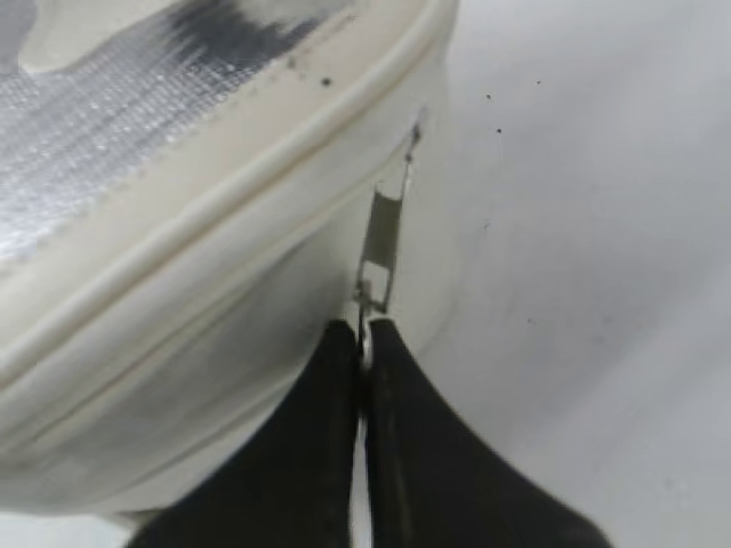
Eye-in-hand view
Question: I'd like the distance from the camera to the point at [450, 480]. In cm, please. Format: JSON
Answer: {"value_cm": 6.7}

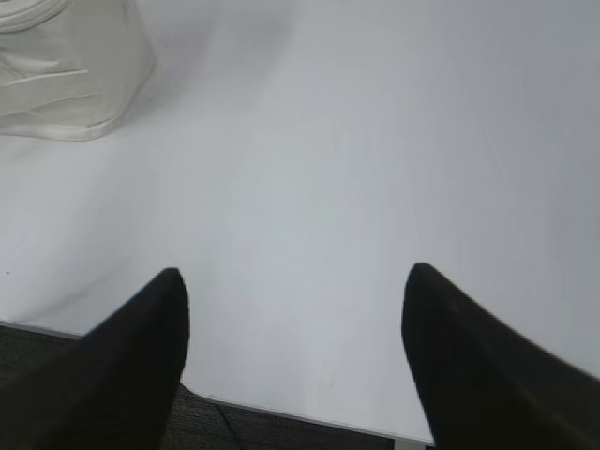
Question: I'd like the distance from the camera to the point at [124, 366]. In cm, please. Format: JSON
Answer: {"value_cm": 8.0}

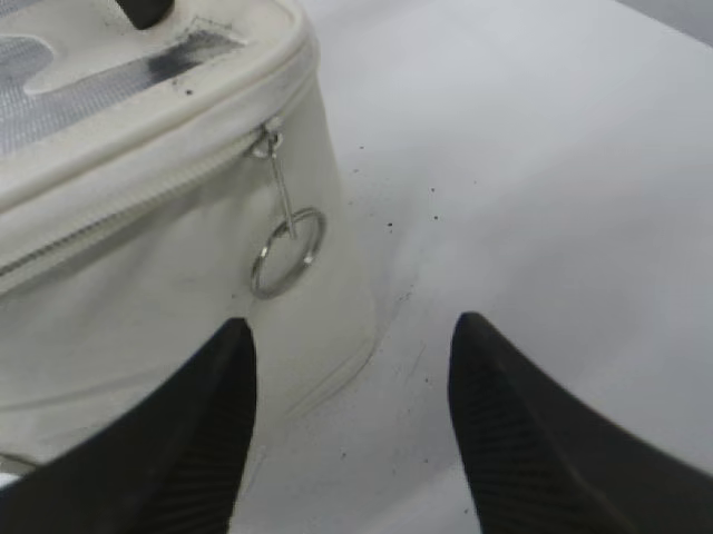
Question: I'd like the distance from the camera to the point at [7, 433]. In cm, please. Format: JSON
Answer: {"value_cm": 14.4}

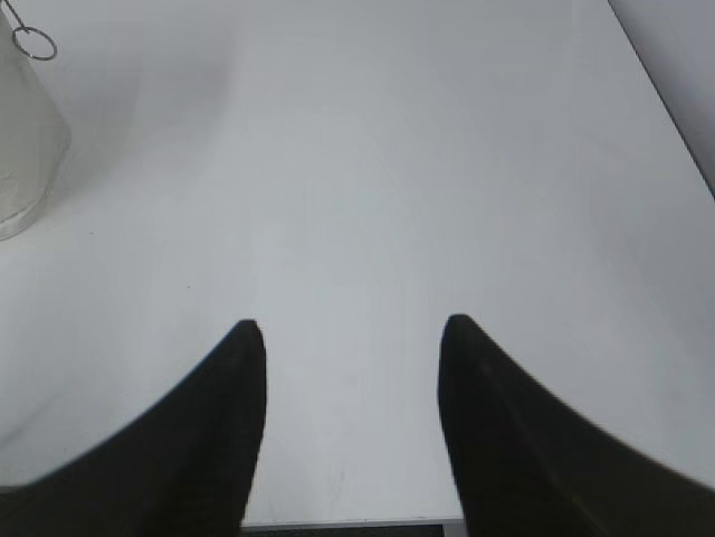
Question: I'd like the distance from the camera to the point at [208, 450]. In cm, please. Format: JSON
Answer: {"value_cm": 7.9}

